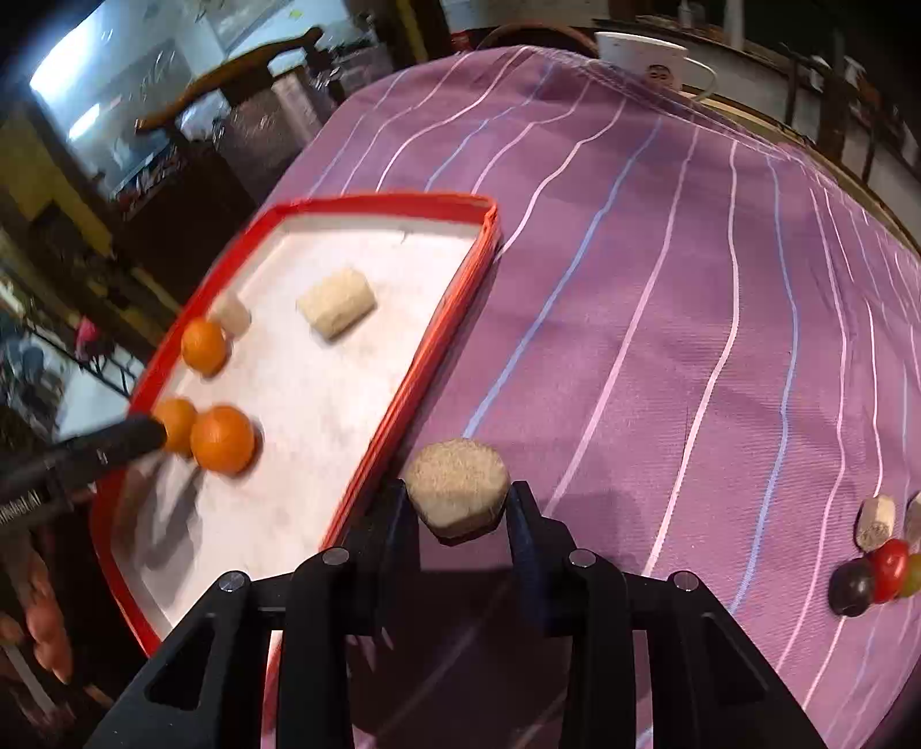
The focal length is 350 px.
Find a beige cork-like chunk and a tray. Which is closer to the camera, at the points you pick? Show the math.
Beige cork-like chunk: at (458, 487), depth ≈ 10.7 cm
Tray: at (444, 328), depth ≈ 13.4 cm
Depths: 10.7 < 13.4
Closer to the camera: beige cork-like chunk
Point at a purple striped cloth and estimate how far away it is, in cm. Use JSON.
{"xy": [662, 288], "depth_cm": 14.7}
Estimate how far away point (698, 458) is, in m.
0.11
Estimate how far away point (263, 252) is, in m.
0.24
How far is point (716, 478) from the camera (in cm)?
10.8
